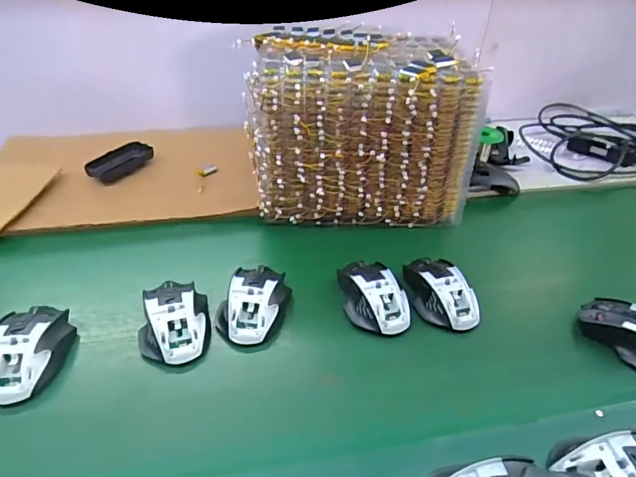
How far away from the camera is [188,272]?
2.019 feet

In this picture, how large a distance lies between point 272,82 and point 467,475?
47.8cm

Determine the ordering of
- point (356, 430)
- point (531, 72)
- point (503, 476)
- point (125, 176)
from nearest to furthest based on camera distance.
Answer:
point (503, 476) < point (356, 430) < point (125, 176) < point (531, 72)

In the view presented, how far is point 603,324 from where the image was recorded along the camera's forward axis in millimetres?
546

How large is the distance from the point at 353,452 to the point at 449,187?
1.355 feet

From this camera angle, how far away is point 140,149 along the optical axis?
0.822 meters

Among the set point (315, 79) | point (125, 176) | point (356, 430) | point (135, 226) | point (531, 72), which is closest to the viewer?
point (356, 430)

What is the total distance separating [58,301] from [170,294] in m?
0.149

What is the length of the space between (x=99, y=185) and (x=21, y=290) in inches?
9.66

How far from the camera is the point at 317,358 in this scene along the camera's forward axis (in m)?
0.525

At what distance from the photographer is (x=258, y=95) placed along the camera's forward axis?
0.602 metres

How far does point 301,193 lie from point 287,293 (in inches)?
6.72

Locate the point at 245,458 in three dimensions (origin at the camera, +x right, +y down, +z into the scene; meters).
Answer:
(-0.068, 0.207, 0.448)

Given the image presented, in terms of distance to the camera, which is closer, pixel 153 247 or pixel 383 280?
pixel 383 280

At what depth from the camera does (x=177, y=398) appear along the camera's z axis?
479 mm

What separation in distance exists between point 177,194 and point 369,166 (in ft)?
1.061

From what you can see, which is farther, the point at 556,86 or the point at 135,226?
the point at 556,86

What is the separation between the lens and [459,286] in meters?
0.573

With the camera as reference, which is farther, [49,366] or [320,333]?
[320,333]

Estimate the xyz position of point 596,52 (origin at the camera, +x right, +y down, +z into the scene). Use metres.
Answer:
(0.615, -0.411, 1.048)

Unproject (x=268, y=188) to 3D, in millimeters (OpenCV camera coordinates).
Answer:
(-72, -73, 688)

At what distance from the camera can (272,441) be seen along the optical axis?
462 mm

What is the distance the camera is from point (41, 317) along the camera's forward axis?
1.661 feet
